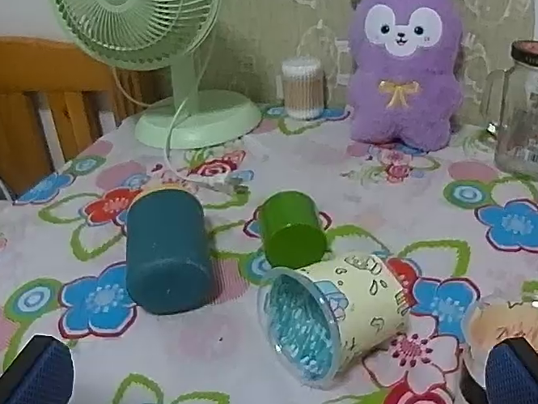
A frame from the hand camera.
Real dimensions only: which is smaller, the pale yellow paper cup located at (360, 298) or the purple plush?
pale yellow paper cup
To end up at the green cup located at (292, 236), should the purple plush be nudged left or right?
left
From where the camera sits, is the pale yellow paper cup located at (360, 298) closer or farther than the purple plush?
closer
